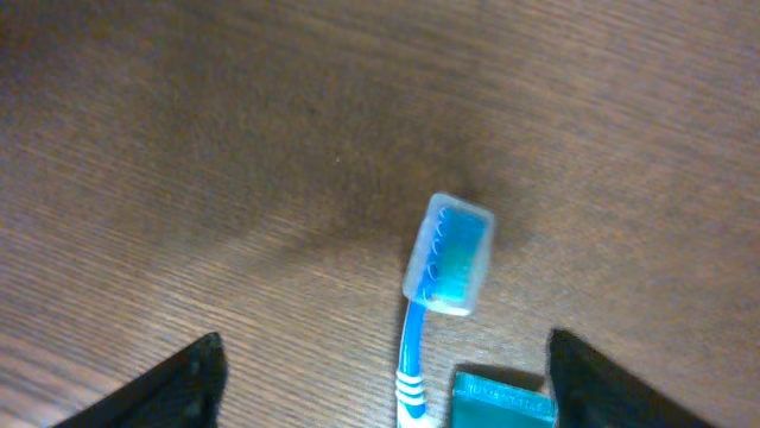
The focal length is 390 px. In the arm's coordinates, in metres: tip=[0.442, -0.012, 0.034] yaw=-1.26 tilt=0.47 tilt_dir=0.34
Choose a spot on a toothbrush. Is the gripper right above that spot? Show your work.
Toothbrush: at (447, 269)
Where the gripper would land: (378, 314)
Gap right in the image ≈ 0.022 m
Gap up in the image ≈ 0.018 m
Image right, in the arm's axes = (cos(yaw), sin(yaw)) = (cos(-1.26), sin(-1.26)) = (0.306, -0.952)
Image up, in the arm's axes = (-sin(yaw), cos(yaw)) = (0.952, 0.306)
Move = gap right × image right + gap up × image up = 0.022 × (0.306, -0.952) + 0.018 × (0.952, 0.306) = (0.024, -0.015) m
New position = tip + move = (0.442, -0.012) + (0.024, -0.015) = (0.466, -0.027) m
Distance to move = √(0.024² + (-0.015)²) = 0.028 m
Lined up (within 0.02 m)? 0.028 ≥ 0.02, so no
